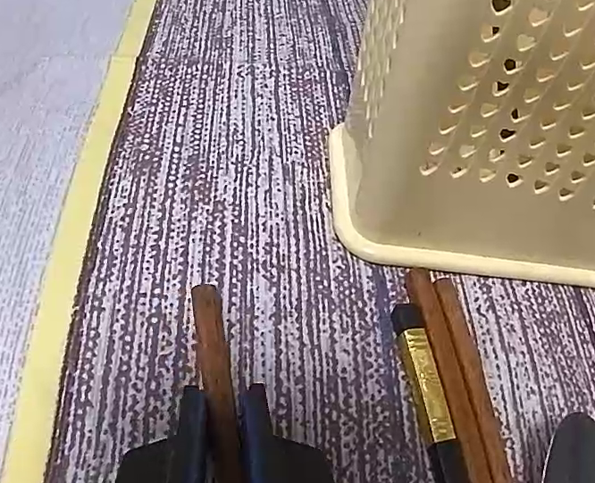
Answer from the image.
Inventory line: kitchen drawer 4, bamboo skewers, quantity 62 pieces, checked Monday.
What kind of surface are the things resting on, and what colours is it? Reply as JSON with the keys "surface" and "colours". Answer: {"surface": "patterned cloth", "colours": ["purple", "whitish grey", "yellow"]}
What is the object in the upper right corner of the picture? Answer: A cream plastic basket with holes
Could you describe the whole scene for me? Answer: A dark gripper reaches in from the bottom edge around a brown stick, over a streaky purple and pale cloth with a yellow stripe. More sticks lie to the right, one of them black with a gold band, just in front of a cream plastic container with holes.
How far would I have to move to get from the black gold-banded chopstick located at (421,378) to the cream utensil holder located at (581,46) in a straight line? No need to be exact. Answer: It comes to 89 mm.
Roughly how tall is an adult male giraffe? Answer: About 5 to 5.5 metres
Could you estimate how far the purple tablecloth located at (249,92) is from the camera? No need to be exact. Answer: The depth is 207 mm.
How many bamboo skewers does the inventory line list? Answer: It lists 62 pieces.
